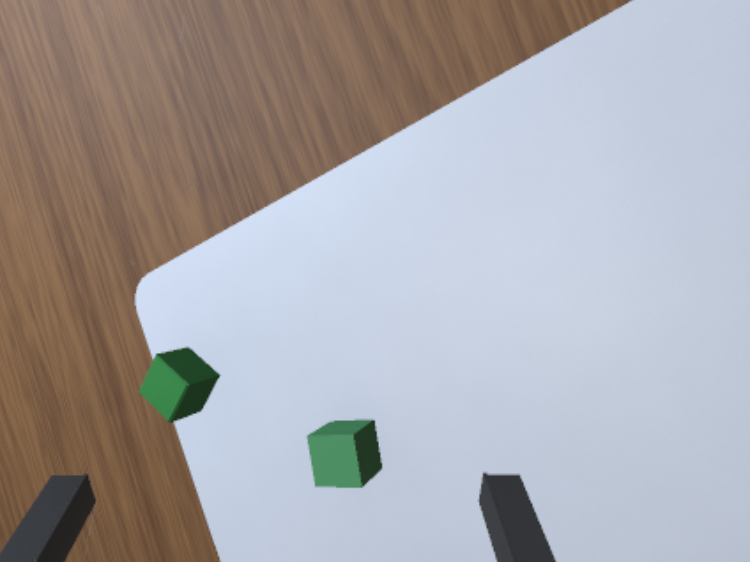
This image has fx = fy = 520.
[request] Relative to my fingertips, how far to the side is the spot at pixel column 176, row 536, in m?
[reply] left 0.058 metres
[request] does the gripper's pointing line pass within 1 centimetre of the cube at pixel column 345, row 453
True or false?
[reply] false
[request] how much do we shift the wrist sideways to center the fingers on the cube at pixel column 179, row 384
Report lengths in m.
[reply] left 0.045 metres
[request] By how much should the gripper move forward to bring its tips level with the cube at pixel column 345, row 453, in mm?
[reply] 30 millimetres
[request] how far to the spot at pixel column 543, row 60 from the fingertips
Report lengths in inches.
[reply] 5.2 inches
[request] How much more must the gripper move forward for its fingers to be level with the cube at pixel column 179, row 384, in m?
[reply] 0.062 metres
